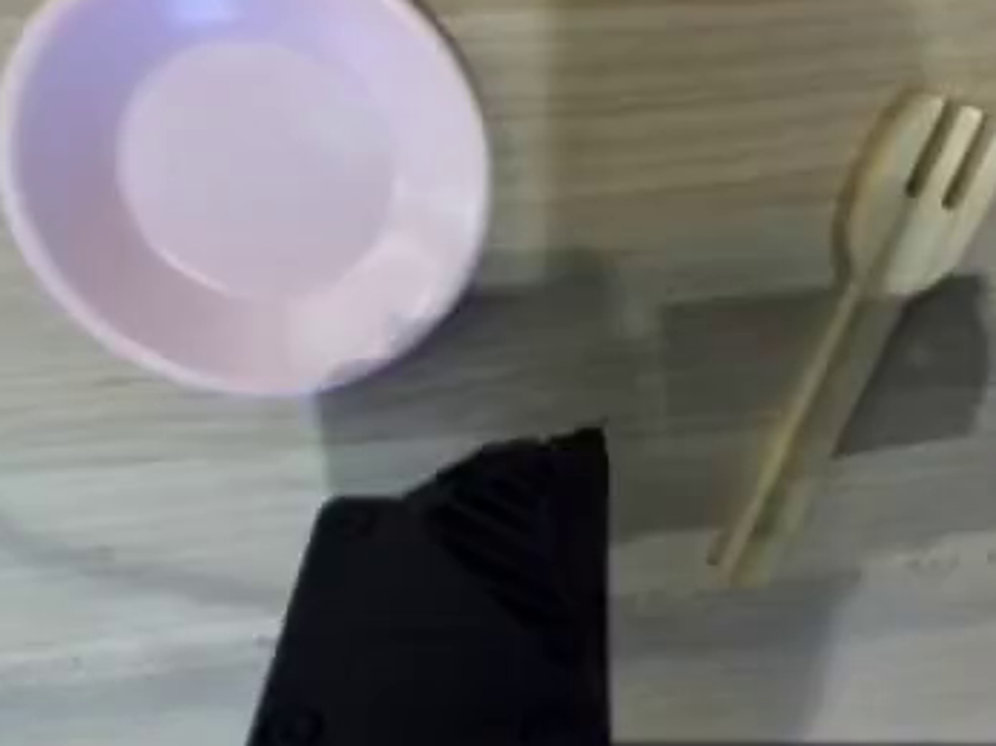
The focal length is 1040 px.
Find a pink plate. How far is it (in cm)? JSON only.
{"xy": [245, 156], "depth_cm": 18.1}
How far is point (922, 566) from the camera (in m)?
0.251
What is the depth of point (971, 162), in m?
0.206
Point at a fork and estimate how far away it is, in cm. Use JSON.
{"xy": [865, 314], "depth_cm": 21.8}
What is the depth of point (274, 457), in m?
0.211
